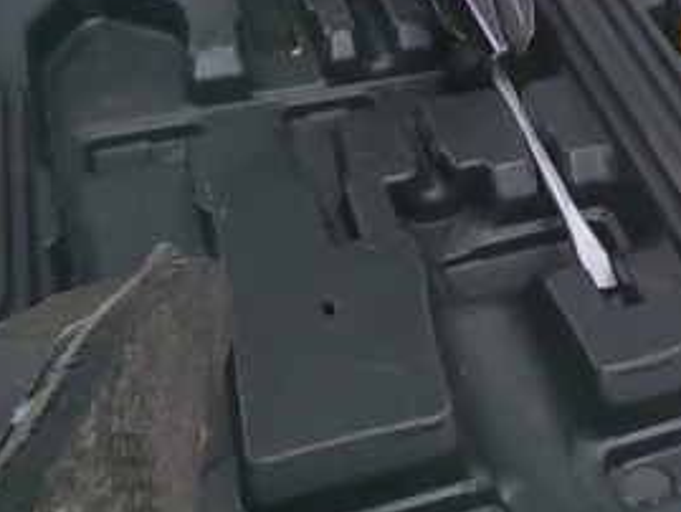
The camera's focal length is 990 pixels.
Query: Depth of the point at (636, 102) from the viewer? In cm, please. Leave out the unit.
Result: 24.0
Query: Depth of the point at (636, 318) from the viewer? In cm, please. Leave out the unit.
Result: 20.6
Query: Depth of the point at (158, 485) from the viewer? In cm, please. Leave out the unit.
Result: 8.3
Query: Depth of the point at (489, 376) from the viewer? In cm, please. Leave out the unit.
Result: 20.9
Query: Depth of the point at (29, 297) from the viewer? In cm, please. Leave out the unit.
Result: 21.3
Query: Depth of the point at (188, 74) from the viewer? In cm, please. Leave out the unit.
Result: 27.1
